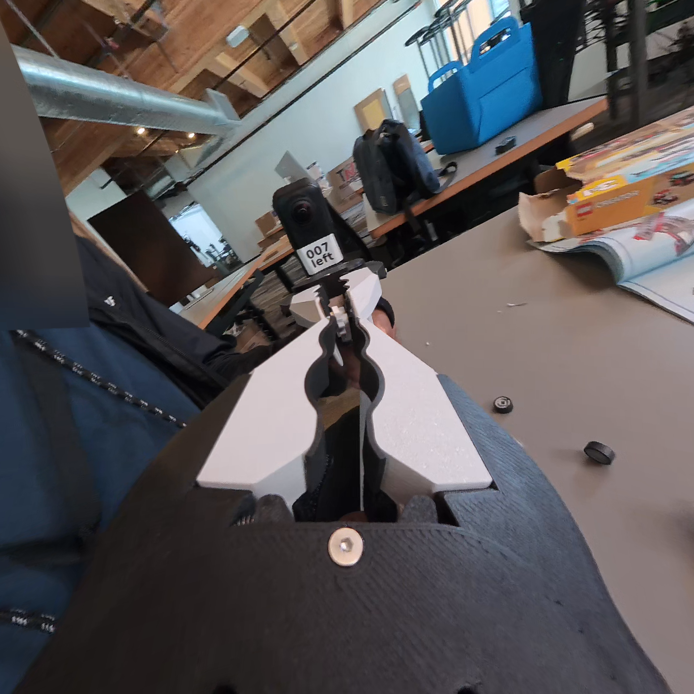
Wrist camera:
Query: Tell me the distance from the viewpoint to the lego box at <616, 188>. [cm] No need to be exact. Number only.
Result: 34
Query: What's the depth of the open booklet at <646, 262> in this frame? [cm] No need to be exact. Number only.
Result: 27
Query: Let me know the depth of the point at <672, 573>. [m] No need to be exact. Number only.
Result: 0.14
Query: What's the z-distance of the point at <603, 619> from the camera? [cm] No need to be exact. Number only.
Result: 5
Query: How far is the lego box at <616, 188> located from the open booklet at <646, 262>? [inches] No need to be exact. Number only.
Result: 5
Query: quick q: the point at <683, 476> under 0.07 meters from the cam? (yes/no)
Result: No
